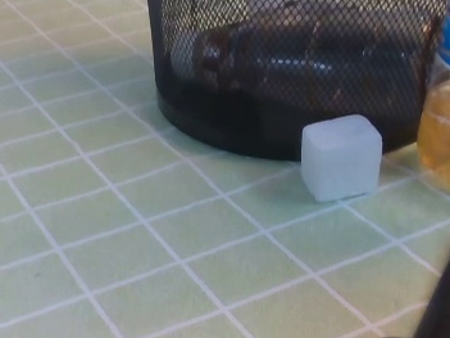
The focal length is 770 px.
Could a parallel gripper set to 3 inches close around the cube? Answer yes or no.

Yes

